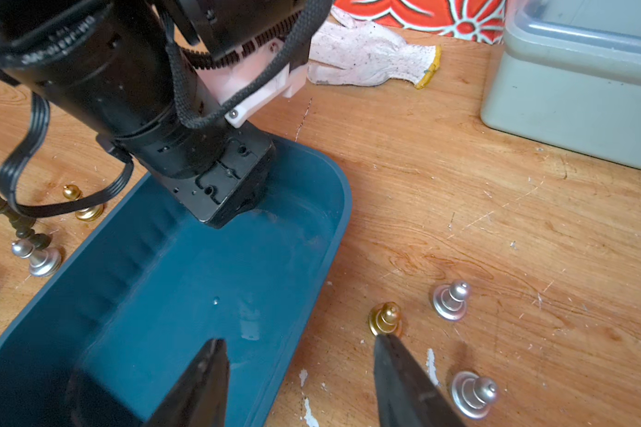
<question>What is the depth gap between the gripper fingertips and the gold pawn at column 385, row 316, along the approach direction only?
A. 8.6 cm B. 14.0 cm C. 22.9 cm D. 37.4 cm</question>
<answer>A</answer>
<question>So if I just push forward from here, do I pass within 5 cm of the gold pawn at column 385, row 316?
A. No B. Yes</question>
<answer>A</answer>
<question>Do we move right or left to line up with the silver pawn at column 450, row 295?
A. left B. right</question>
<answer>B</answer>
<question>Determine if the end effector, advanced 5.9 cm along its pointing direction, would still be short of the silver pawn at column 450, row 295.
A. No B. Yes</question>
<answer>B</answer>
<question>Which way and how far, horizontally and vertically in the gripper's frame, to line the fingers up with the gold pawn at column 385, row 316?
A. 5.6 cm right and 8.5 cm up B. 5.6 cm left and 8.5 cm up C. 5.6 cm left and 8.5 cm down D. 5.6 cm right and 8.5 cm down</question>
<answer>D</answer>
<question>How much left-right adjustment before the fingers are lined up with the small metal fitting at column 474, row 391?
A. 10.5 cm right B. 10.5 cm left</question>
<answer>A</answer>
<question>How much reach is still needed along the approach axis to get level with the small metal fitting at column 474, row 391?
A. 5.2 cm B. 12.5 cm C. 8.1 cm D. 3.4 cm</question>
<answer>A</answer>
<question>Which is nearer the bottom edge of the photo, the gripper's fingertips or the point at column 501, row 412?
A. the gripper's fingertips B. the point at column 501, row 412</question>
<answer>B</answer>
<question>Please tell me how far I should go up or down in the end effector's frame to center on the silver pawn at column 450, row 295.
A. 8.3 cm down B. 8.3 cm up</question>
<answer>A</answer>
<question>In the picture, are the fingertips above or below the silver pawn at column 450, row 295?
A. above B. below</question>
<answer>B</answer>
